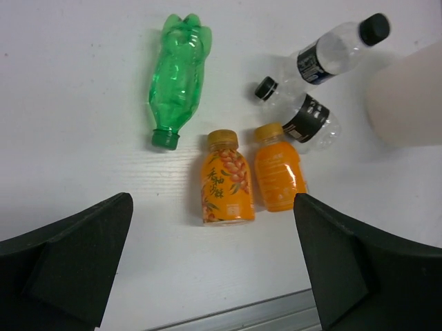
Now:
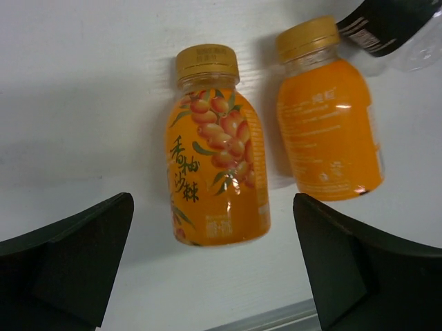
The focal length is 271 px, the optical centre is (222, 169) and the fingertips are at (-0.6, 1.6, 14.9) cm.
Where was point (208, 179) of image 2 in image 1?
[228, 187]
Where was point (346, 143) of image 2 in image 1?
[290, 178]
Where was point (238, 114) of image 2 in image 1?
[241, 159]
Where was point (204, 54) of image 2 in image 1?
[224, 133]
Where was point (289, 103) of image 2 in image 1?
[262, 159]
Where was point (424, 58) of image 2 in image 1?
[323, 145]
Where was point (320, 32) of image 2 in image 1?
[274, 128]
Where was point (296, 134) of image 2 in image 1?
[265, 175]
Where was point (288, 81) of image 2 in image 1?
[260, 149]
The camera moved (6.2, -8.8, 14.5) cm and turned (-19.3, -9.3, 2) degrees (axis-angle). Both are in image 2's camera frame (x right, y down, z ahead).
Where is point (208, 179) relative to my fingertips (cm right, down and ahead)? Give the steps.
Match in image 1: (228, 187)
Lens distortion: small
With the camera's turn undone = (228, 187) rotated by (19.3, 9.3, -2) degrees = (273, 92)
Disparity in y = 92 - 179 = -87 px
Pixels from centre = 92 - 169 = -77 px
Depth = (focal length × move down - pixels from centre × move ahead) / disparity = (271 × (-8.8) - (-77) × 14.5) / (-87) = (-2384.8 - (-1116.5)) / (-87) = -1268.3 / (-87) = 14.6 cm
Right of the camera = (x - centre x) × depth / focal length = (208 - 222) × 14.6 / 271 = -0.8 cm
Down from the camera = (y - centre y) × depth / focal length = (179 - 169) × 14.6 / 271 = 0.5 cm
From the fingertips = (right, down, depth) - fingertips = (-0.8, 0.5, 14.6) - (-0.6, 1.6, 14.9) = (-0.2, -1.1, -0.3) cm
If I closed now, would that point be between the fingertips? maybe
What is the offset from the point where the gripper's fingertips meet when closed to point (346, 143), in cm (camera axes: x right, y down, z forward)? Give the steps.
Match in image 1: (290, 178)
Lens distortion: small
With the camera's turn undone = (290, 178) rotated by (19.3, 9.3, -2) degrees = (343, 78)
Disparity in y = 78 - 143 = -65 px
Pixels from centre = 78 - 169 = -91 px
Depth = (focal length × move down - pixels from centre × move ahead) / disparity = (271 × (-8.8) - (-91) × 14.5) / (-65) = (-2384.8 - (-1319.5)) / (-65) = -1065.3 / (-65) = 16.4 cm
Right of the camera = (x - centre x) × depth / focal length = (346 - 222) × 16.4 / 271 = 7.5 cm
Down from the camera = (y - centre y) × depth / focal length = (143 - 169) × 16.4 / 271 = -1.6 cm
From the fingertips = (right, down, depth) - fingertips = (7.5, -1.6, 16.4) - (-0.6, 1.6, 14.9) = (8.1, -3.2, 1.5) cm
If I closed now, would that point be between the fingertips? no
